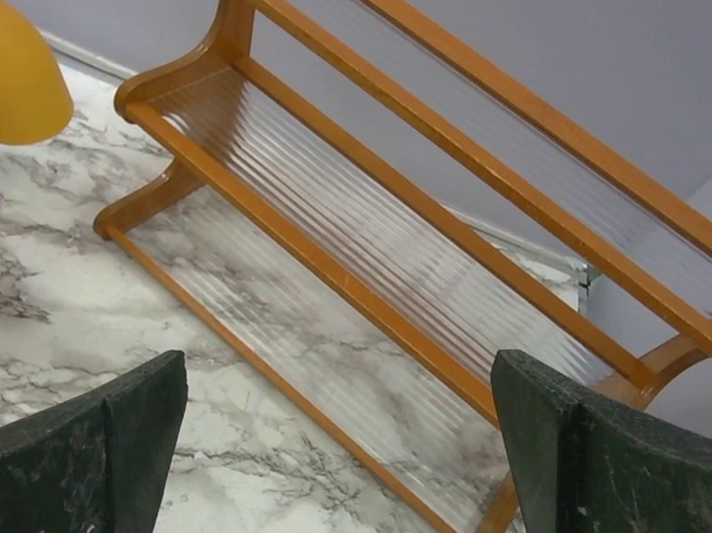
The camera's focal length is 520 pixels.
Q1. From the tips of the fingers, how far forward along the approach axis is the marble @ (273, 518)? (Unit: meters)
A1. 0.053

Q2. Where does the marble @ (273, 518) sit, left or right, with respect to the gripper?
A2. left

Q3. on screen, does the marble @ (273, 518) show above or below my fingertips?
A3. below

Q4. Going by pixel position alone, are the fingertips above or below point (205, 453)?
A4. above

